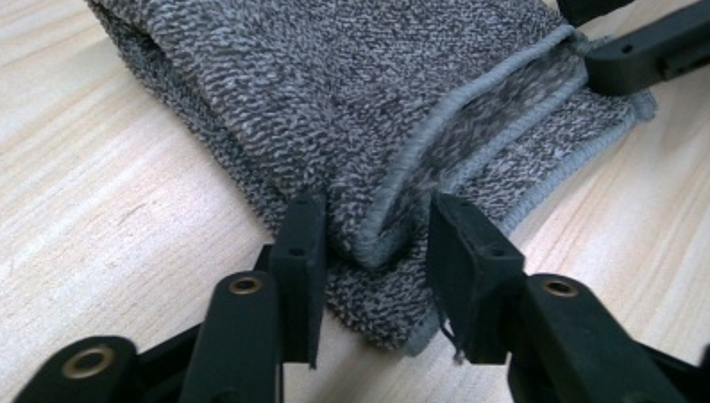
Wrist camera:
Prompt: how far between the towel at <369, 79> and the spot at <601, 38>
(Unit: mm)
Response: It's about 111 millimeters.

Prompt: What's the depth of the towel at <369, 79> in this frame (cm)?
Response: Roughly 12.3 centimeters.

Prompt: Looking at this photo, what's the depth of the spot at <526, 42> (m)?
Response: Estimated at 0.152 meters.

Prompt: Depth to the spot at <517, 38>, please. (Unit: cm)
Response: It's roughly 15.3 centimeters from the lens.

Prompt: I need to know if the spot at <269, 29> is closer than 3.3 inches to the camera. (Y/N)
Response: N

